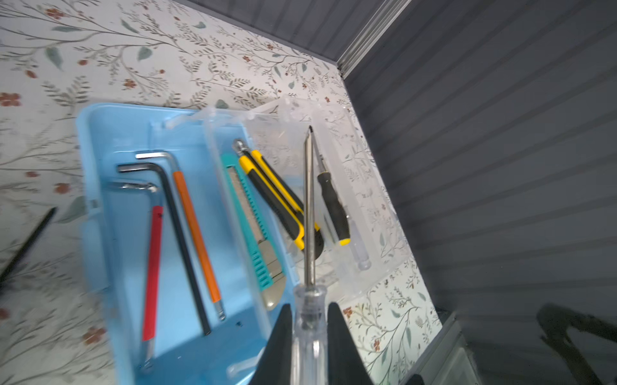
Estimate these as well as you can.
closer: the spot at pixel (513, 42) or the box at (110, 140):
the box at (110, 140)
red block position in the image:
no red block in this image
